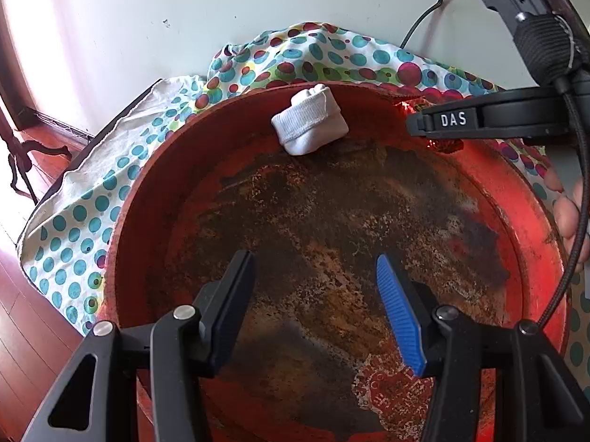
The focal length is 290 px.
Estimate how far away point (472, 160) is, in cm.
25.5
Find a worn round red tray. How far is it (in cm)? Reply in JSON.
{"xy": [537, 231], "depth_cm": 19.1}
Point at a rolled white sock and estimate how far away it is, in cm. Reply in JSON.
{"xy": [310, 127], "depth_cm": 22.5}
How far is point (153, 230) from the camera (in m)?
0.172
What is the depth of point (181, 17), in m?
0.462
